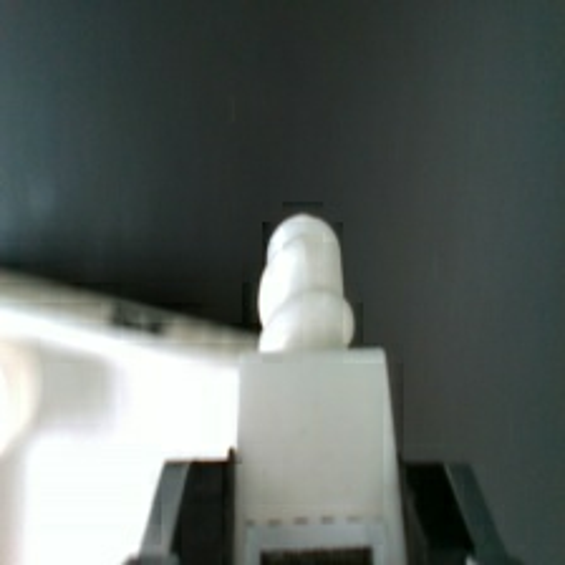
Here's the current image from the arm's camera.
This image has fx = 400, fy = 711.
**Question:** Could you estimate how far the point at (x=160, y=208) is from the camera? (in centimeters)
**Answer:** Approx. 17.7 cm.

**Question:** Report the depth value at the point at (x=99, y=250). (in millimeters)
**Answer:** Approx. 176 mm.

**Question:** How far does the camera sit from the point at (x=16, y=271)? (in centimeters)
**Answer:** Approx. 17.4 cm.

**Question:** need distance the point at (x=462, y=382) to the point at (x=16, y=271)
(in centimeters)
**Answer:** Approx. 20.6 cm.

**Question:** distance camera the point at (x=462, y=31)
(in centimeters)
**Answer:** Approx. 18.2 cm.

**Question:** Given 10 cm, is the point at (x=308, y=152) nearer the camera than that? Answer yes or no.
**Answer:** No.

